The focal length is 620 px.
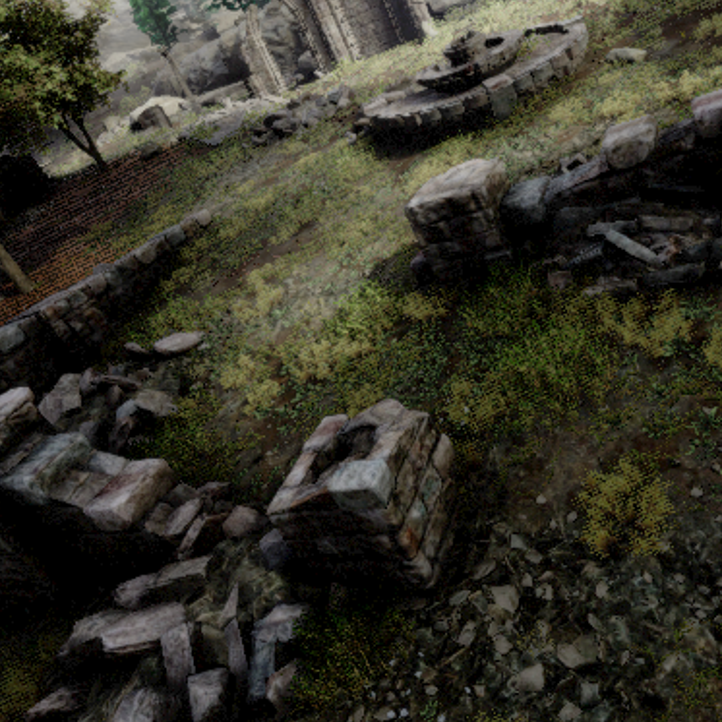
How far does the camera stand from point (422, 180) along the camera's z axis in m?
13.5

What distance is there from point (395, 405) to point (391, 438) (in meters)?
0.87

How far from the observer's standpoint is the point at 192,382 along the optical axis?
11987 millimetres

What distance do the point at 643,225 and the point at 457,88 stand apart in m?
9.60

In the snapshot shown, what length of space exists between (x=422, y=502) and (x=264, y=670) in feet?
6.45

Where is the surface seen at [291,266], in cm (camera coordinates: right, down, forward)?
(-139, -207, 1358)

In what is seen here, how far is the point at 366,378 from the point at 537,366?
115 inches

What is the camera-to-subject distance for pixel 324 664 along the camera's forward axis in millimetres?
5716

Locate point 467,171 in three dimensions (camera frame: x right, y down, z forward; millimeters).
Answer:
(1709, -3003, 9437)

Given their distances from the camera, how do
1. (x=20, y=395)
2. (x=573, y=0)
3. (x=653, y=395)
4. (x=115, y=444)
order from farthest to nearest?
(x=573, y=0)
(x=115, y=444)
(x=20, y=395)
(x=653, y=395)

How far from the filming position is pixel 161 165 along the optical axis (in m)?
27.2

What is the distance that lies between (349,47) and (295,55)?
17.6m

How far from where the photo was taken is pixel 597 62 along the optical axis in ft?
45.3

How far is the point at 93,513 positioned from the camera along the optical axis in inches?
307

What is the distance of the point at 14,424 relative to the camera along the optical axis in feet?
28.2

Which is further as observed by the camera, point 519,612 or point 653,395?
point 653,395

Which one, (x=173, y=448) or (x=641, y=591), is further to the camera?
(x=173, y=448)

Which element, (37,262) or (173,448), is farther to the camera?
(37,262)

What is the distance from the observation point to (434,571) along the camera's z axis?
587 cm

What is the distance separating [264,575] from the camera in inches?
265

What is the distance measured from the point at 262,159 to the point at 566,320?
16108 millimetres

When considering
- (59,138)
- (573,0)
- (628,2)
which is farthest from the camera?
(59,138)

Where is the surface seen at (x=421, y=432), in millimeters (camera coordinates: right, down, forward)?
(622, 682, 6068)
